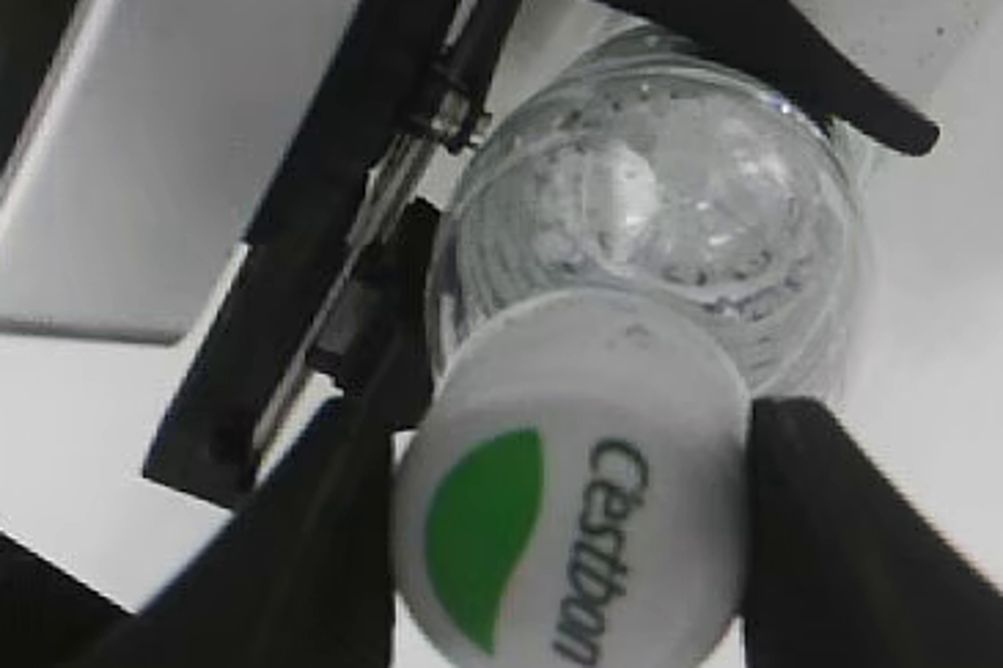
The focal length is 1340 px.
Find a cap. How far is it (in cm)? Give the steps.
Position in the image: (570, 540)
Edges: (395, 491), (743, 504)
Apparent size = sqrt((743 - 395)**2 + (504 - 491)**2) = 348 px
Real size ~ 2.9 cm
Depth = focal length * real size / apparent size = 1340 * 2.9 / 348 = 11.2 cm
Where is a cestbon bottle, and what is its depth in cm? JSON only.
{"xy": [652, 226], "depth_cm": 17.5}
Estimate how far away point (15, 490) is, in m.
0.33
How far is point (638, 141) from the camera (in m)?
0.18
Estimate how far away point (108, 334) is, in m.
0.13
